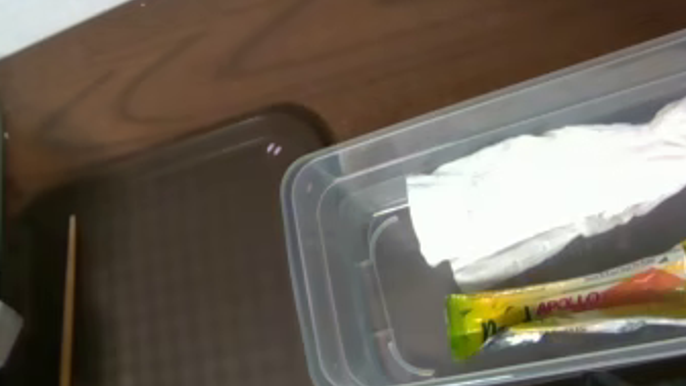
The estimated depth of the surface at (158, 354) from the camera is 47.1 centimetres.
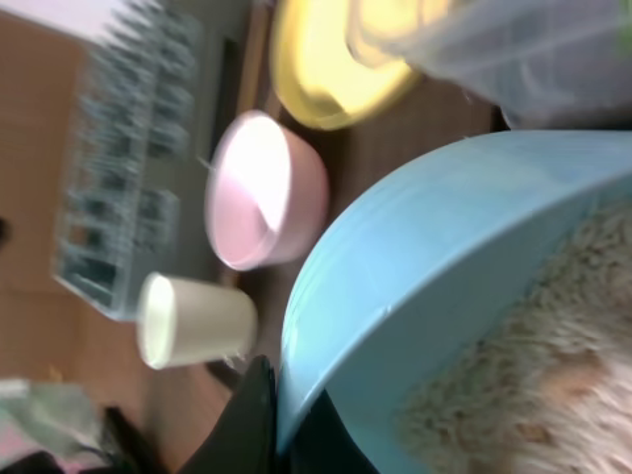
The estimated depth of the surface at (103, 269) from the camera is 76.0 centimetres.
